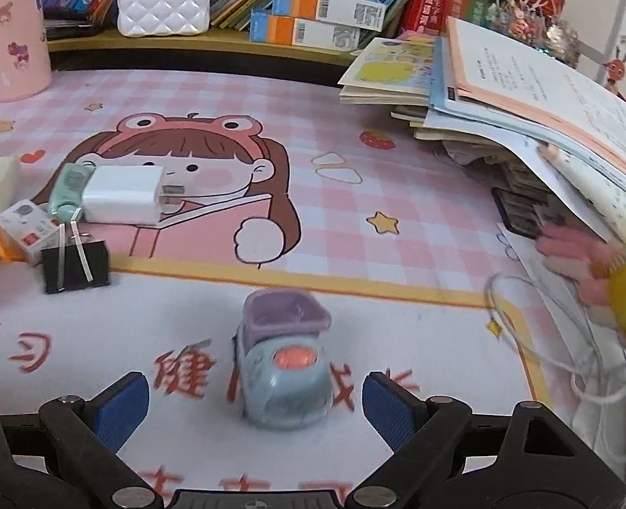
Between the surface at (215,258) and the small toy car seen at (281,359), the one that lies farther from the camera is the surface at (215,258).
In the real scene, the small toy car seen at (281,359) and the surface at (375,98) are separated by 11.3 inches, point to point.
In the depth comparison of the surface at (348,189) and the surface at (69,463), the closer one is the surface at (69,463).
